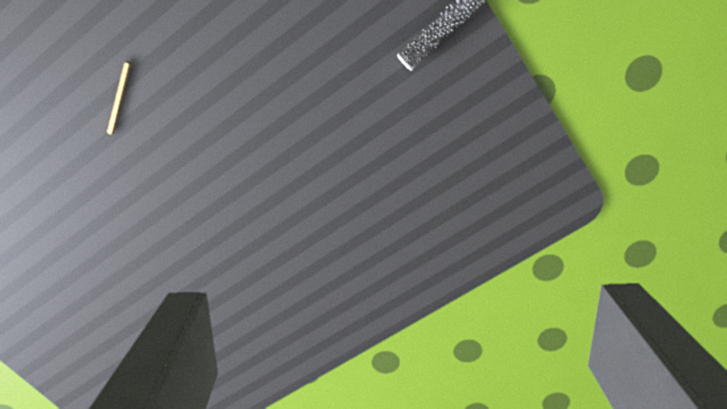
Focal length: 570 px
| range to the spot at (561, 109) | 32 cm |
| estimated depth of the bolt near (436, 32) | 29 cm |
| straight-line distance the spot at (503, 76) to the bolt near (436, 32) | 5 cm |
